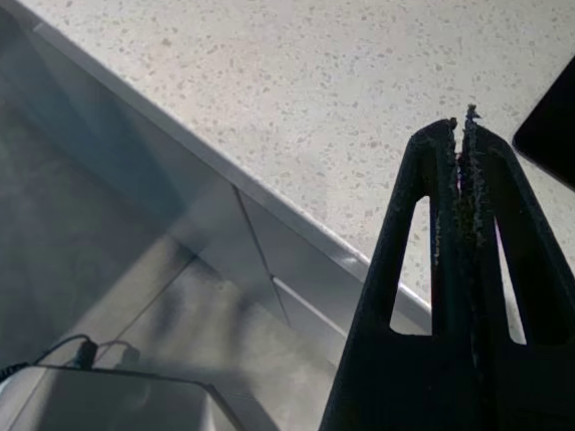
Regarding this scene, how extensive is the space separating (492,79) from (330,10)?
10.7 cm

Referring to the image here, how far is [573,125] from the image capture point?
0.344 metres

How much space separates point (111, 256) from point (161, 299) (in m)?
0.127

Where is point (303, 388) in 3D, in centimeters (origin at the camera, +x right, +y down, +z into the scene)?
(2.8, 29.2, 113.1)

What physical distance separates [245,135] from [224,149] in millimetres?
14

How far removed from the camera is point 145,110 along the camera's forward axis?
401 millimetres

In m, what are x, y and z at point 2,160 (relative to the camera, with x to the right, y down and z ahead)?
(-0.542, -0.110, 1.342)

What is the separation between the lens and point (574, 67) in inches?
14.10

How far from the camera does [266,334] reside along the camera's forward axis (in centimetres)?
117.0

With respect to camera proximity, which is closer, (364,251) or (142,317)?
(364,251)

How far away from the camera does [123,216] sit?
127.3 cm

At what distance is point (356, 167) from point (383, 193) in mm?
21

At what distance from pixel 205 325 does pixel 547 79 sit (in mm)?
916

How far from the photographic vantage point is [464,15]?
1.253ft

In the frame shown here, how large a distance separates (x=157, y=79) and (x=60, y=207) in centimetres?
97.5

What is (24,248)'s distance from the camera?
4.168ft

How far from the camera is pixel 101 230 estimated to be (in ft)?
4.161

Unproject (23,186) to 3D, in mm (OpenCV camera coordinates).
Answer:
(-493, -59, 1317)

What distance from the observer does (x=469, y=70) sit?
0.368 m
